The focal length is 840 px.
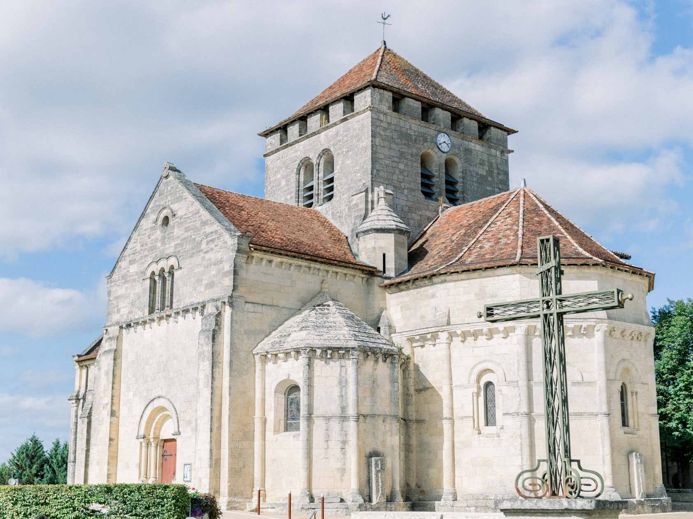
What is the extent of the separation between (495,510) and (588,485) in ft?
41.6

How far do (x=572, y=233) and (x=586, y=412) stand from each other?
21.6 ft

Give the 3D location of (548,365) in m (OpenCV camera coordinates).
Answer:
(3.25, 1.71, 13.54)

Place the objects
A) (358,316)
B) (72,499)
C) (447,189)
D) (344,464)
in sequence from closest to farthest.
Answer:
(72,499) < (344,464) < (358,316) < (447,189)

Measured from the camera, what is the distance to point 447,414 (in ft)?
90.2

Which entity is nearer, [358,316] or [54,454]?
[358,316]

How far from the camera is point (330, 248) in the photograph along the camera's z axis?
103ft

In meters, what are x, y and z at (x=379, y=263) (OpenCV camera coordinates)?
(1.22, 0.14, 30.92)

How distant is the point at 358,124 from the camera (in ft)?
113

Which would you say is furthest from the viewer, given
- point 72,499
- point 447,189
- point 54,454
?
point 54,454

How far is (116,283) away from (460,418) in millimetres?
14571

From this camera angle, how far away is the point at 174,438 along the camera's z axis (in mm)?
28844

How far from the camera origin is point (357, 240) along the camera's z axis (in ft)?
105

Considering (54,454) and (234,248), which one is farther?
(54,454)

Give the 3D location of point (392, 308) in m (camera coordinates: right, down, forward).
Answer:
(1.66, 1.77, 30.50)

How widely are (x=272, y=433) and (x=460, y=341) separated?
22.3ft

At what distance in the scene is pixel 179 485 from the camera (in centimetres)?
2049

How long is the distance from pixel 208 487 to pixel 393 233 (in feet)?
36.5

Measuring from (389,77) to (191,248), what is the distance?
40.3 feet

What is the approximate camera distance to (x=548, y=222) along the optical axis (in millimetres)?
29006

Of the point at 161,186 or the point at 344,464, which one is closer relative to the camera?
the point at 344,464

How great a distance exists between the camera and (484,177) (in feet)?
123

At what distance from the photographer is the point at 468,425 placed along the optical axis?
27139 mm
